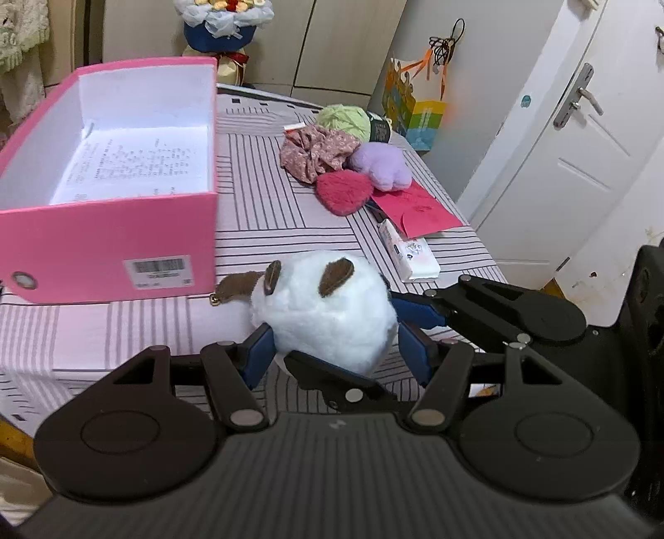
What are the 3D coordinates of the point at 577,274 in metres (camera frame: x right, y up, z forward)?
(1.295, -0.101, 1.279)

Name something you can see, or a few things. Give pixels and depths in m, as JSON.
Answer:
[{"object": "pink box", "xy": [103, 232], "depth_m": 0.157}, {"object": "table", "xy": [290, 232], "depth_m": 0.329}, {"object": "white plush toy", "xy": [328, 315], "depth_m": 0.144}]

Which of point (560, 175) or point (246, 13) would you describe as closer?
point (246, 13)

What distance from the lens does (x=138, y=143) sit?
0.342 meters

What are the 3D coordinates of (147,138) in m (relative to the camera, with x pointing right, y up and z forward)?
(-0.262, 0.164, 0.353)

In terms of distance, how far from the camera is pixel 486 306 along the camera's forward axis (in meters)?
0.167

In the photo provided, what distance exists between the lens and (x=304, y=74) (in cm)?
102.9

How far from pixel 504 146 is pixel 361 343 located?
782 mm

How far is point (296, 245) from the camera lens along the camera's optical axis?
12.56 inches

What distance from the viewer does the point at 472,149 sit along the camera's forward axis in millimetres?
763

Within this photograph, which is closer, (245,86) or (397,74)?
(397,74)

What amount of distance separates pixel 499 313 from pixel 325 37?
1.140m

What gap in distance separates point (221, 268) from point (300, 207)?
0.129 m

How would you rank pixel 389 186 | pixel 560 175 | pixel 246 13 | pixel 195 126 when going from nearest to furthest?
1. pixel 389 186
2. pixel 195 126
3. pixel 246 13
4. pixel 560 175

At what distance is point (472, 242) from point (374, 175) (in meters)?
0.181

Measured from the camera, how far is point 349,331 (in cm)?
14.4

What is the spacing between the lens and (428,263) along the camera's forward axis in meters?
0.331

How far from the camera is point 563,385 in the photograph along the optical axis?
0.059 meters
